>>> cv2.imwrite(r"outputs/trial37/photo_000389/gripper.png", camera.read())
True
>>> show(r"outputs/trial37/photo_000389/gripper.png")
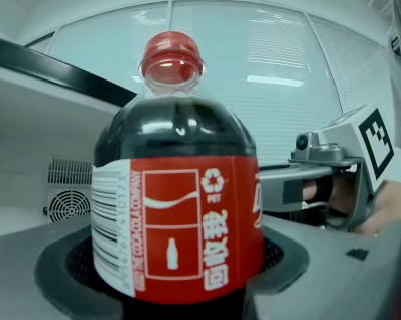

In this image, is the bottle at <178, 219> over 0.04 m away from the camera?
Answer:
yes
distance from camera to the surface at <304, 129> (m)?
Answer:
0.725
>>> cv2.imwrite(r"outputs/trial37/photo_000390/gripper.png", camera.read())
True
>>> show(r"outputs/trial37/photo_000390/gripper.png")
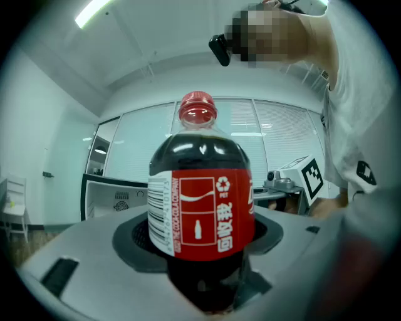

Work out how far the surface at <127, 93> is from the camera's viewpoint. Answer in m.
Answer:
1.462
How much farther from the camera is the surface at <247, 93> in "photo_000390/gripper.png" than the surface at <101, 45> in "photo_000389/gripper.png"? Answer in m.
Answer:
0.393
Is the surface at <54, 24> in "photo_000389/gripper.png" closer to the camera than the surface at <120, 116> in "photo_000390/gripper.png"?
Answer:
yes
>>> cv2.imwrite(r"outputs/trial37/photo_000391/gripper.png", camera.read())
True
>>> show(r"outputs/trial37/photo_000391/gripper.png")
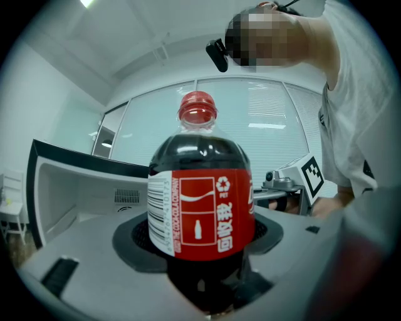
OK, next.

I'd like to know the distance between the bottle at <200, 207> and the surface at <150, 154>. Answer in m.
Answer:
0.915
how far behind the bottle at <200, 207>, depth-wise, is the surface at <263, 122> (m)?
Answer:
0.639
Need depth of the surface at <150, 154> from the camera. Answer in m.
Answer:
0.830
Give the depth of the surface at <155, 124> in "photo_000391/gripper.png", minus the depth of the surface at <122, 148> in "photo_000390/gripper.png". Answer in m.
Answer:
-0.220
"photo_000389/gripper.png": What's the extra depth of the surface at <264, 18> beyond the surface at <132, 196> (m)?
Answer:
0.717
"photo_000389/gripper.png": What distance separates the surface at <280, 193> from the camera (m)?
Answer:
0.115
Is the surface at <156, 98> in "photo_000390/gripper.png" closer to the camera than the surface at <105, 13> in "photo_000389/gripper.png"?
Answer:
no
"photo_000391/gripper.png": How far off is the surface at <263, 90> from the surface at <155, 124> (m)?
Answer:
1.202
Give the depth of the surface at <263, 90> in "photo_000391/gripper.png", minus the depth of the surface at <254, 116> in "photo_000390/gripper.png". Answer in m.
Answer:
-0.256
